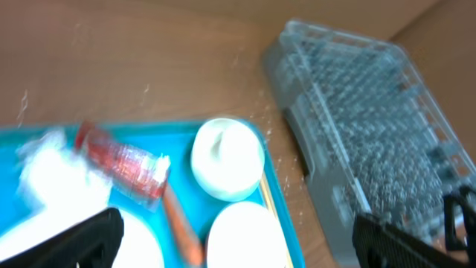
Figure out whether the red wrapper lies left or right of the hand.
Left.
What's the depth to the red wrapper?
Roughly 33.9 cm.
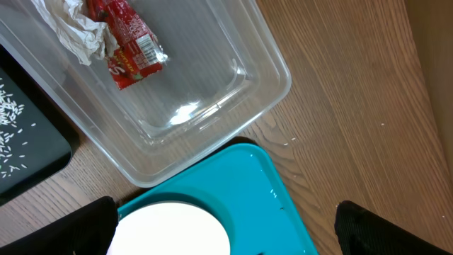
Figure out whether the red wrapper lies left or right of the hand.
Left.
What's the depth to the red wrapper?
Roughly 26.8 cm.
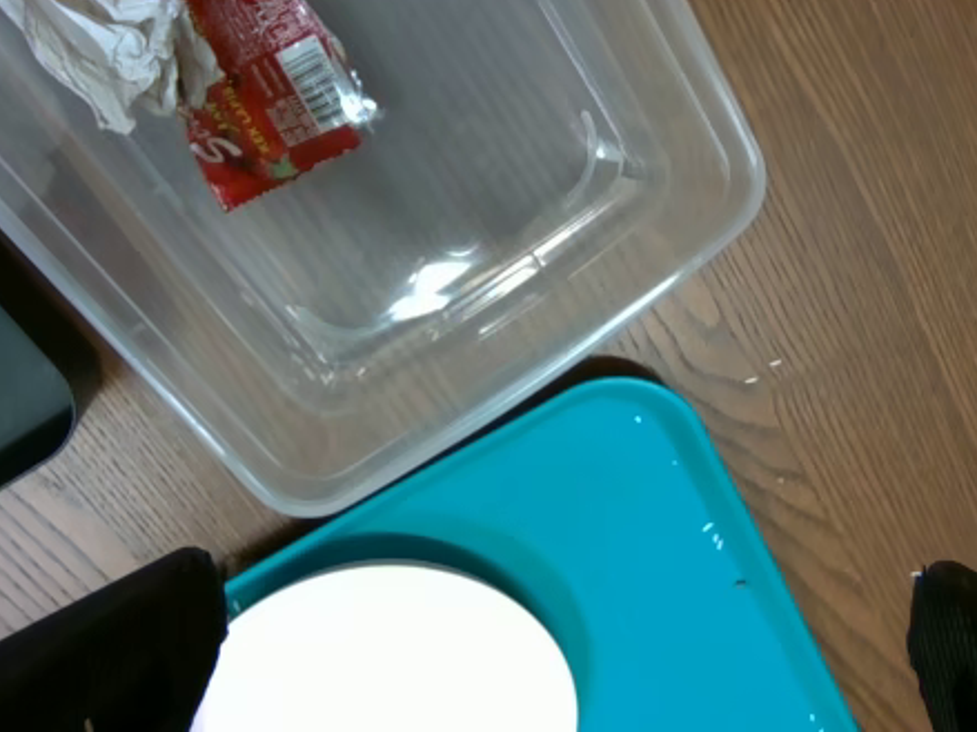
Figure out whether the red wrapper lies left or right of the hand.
Left.
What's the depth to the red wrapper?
Roughly 26.1 cm.
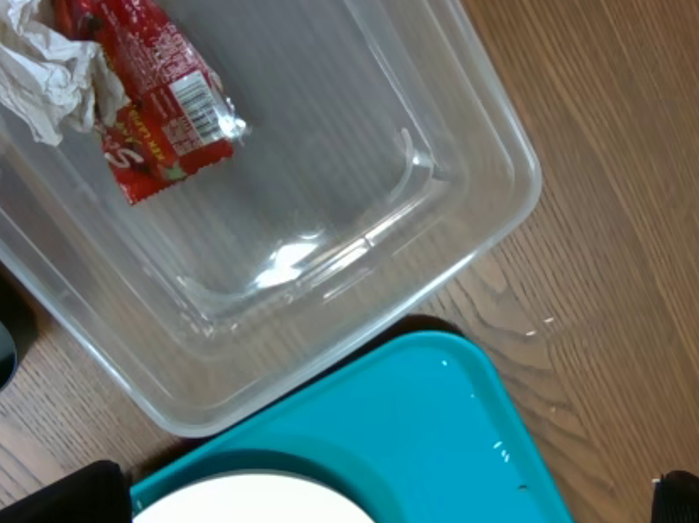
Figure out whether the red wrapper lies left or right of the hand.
Left.
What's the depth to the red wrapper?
Roughly 26.1 cm.
